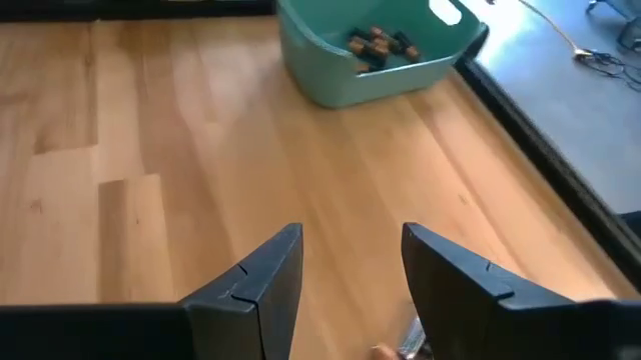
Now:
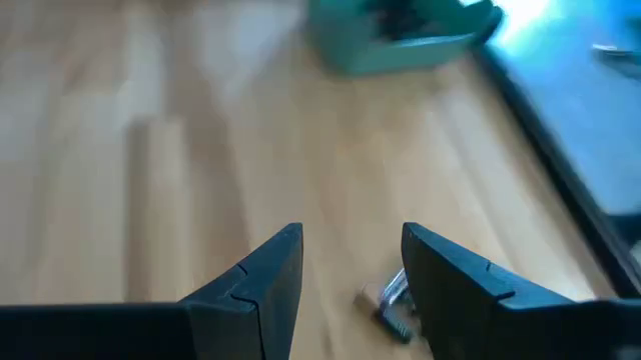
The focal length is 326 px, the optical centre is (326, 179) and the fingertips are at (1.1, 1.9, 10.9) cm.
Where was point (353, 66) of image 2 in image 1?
[338, 99]
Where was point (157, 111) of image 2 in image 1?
[134, 166]
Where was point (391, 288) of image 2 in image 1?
[408, 343]
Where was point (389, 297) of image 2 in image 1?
[407, 353]
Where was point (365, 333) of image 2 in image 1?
out of view
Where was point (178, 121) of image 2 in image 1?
[158, 173]
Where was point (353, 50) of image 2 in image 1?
[338, 83]
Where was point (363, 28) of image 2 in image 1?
[345, 59]
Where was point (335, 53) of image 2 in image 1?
[319, 88]
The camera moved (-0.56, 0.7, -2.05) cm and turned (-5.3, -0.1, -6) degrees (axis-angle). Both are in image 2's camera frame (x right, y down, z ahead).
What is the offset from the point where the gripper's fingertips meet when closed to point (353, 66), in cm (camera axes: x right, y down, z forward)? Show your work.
Same point in image 1: (338, 99)
Lens distortion: small
Corrected for the turn = (338, 99) rotated by (5.3, 0.1, 6) degrees = (349, 68)
Parallax in x = 349 - 353 = -4 px, too small to triangulate
Depth by eye ~ 33.7 cm
Right of the camera = (x - centre x) * depth / focal length = (353 - 326) * 33.7 / 326 = 2.8 cm
Down from the camera = (y - centre y) * depth / focal length = (66 - 179) * 33.7 / 326 = -11.7 cm
From the fingertips = (right, down, depth) - fingertips = (2.8, -11.7, 33.7) - (1.1, 1.9, 10.9) = (1.7, -13.6, 22.8) cm
Between the fingers? no
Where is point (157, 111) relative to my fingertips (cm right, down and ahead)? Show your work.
Same point in image 1: (134, 166)
Lens distortion: small
Corrected for the turn = (134, 166) rotated by (5.3, 0.1, 6) degrees = (137, 115)
Parallax in x = 137 - 157 = -20 px
Pixels from centre = 137 - 326 = -189 px
Depth = (focal length * move right - pixels from centre * move ahead) / parallax = (326 * (-0.56) - (-189) * (-2.05)) / (-20) = (-182.56 - 387.45) / (-20) = -570.01 / (-20) = 28.5 cm
Right of the camera = (x - centre x) * depth / focal length = (157 - 326) * 28.5 / 326 = -14.8 cm
Down from the camera = (y - centre y) * depth / focal length = (111 - 179) * 28.5 / 326 = -5.9 cm
From the fingertips = (right, down, depth) - fingertips = (-14.8, -5.9, 28.5) - (1.1, 1.9, 10.9) = (-15.9, -7.8, 17.6) cm
Between the fingers? no
